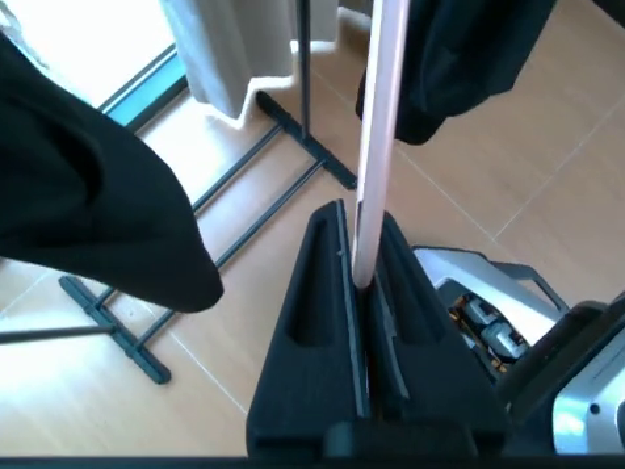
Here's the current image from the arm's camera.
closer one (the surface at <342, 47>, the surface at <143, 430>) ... the surface at <143, 430>
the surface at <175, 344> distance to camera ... 1.19 metres
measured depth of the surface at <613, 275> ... 1.24 metres
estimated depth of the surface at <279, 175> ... 1.26 metres
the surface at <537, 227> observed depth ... 1.25 metres
